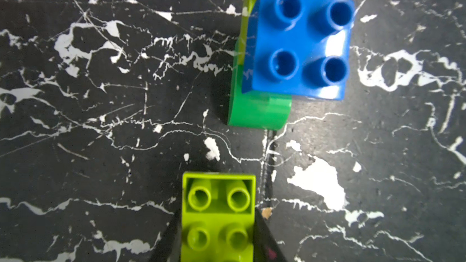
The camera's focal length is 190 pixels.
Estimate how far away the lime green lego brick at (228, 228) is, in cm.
8.0
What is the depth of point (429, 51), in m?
0.121
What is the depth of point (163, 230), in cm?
11.7
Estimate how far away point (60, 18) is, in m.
0.111
